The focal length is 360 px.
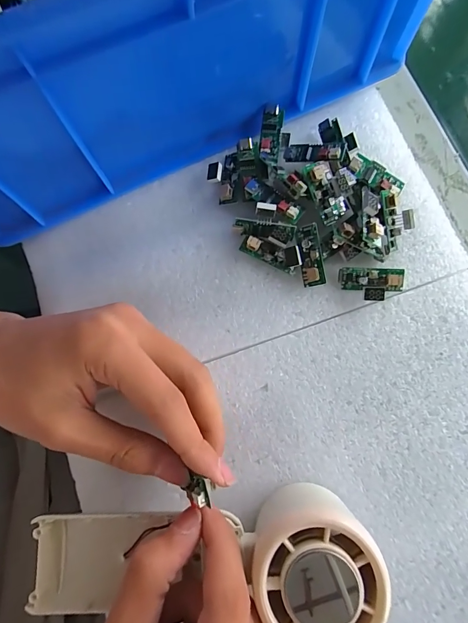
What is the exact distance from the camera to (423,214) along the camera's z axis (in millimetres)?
241

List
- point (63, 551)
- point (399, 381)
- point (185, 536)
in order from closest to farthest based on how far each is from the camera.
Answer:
point (185, 536), point (63, 551), point (399, 381)

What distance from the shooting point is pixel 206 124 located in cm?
23.9

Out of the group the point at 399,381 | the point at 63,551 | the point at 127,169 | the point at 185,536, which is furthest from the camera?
the point at 127,169

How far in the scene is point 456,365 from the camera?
219mm

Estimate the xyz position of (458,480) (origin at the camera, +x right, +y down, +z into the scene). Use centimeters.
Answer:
(12.7, 9.5, 20.4)

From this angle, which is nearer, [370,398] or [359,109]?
[370,398]

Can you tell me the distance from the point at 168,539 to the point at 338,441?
0.107 meters

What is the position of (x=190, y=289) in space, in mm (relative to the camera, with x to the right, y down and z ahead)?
(-28, -14, 233)

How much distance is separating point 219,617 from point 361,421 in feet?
0.402

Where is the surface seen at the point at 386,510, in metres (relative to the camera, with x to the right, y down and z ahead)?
(0.084, 0.110, 0.201)

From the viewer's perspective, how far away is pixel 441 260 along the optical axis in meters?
0.232

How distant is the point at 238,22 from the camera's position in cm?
17.6

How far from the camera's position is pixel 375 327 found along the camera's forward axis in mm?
223

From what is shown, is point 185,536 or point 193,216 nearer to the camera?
point 185,536

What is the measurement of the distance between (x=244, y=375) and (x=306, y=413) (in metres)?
0.043

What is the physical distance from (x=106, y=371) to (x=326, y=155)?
0.186 meters

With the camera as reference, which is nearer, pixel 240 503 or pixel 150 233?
pixel 240 503

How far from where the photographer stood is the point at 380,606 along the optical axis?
14.5cm

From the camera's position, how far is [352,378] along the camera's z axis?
0.713ft

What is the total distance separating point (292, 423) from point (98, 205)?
19.2 centimetres

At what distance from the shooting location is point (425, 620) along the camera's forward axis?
19.0 cm
